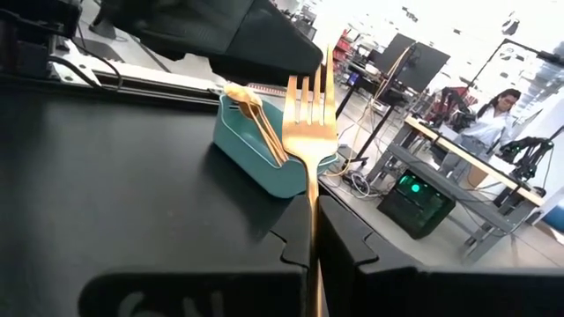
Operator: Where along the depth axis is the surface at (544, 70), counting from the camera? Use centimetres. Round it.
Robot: 317
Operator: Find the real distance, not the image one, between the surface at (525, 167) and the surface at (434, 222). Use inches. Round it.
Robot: 39
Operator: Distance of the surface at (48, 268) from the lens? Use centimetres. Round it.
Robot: 22
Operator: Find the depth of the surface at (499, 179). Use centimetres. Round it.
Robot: 231
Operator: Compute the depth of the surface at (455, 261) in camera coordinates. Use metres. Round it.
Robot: 2.54
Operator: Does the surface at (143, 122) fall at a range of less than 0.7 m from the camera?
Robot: yep
